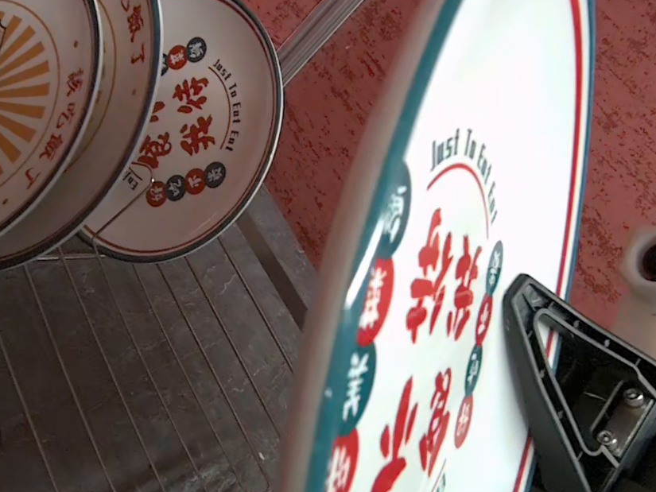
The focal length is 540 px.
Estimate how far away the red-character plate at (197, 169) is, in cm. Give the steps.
Real size ≈ 17.9 cm
Edge pixels: (156, 260), (239, 0)
Size in the image = √((239 − 156)² + (260 − 0)²) = 273 px
Depth = focal length × real size / size in the image = 540 × 17.9 / 273 = 35.4 cm
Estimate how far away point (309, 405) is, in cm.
6.7
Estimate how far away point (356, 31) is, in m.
0.798
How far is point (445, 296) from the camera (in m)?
0.145
